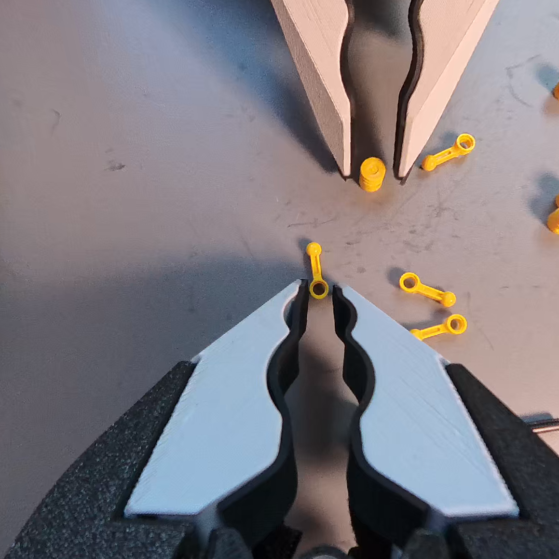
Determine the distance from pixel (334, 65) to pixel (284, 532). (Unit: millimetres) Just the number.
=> 160
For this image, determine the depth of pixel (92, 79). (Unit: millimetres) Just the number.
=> 189
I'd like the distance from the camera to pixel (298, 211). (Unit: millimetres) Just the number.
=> 164
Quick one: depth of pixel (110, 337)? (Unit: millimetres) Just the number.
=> 161
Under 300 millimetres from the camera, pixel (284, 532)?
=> yep
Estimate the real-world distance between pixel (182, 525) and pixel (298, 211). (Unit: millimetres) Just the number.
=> 126
